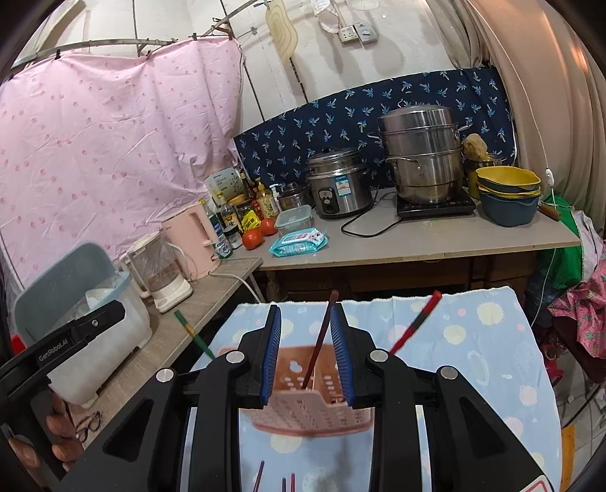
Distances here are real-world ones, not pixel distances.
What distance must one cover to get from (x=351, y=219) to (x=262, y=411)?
0.763 m

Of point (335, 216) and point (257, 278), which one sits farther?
point (335, 216)

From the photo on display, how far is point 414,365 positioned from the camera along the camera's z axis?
32.2 cm

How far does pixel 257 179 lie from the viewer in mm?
1094

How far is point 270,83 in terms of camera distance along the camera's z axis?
105.2 centimetres

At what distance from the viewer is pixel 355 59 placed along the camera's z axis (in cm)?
84.7

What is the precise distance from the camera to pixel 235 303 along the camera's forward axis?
0.662 meters

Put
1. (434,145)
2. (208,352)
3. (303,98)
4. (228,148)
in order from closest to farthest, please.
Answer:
(208,352), (434,145), (303,98), (228,148)

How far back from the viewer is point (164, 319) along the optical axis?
1.925 feet

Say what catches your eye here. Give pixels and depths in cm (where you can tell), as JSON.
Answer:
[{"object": "pink slotted basket", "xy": [303, 411], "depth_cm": 22.7}, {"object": "dark red chopstick", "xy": [322, 337]}, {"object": "green chopstick", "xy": [193, 333]}, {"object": "brighter red chopstick", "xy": [417, 322], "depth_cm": 18.3}]

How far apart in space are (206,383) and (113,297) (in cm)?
54.6

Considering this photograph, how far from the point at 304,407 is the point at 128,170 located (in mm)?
933

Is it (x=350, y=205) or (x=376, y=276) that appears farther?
(x=350, y=205)

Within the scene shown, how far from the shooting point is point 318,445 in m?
0.249

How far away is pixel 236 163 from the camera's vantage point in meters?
1.284

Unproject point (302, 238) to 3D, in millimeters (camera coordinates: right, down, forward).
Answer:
(-7, -53, 767)

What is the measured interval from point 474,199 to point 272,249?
0.796 m

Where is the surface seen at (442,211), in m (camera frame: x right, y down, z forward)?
(0.448, -0.140, 0.661)
